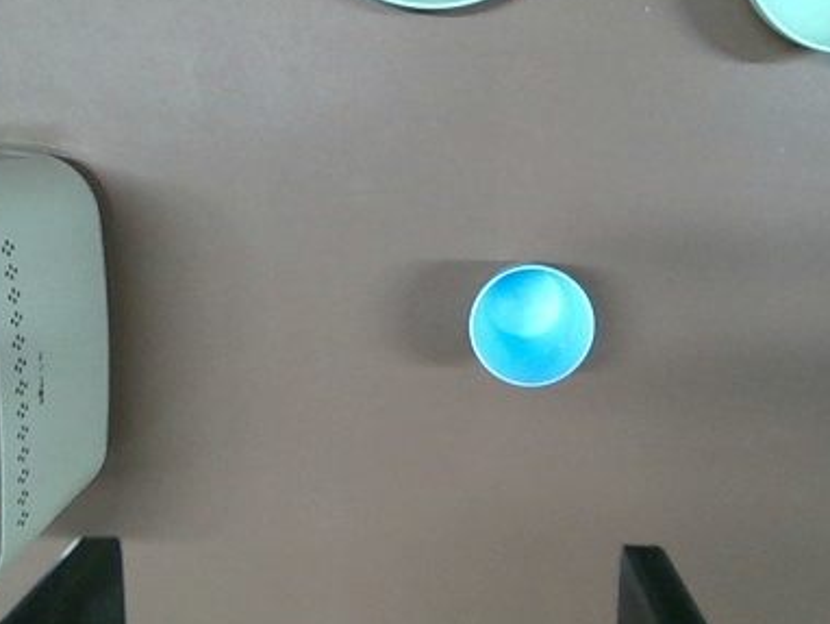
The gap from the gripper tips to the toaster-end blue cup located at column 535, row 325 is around 44.2 cm.
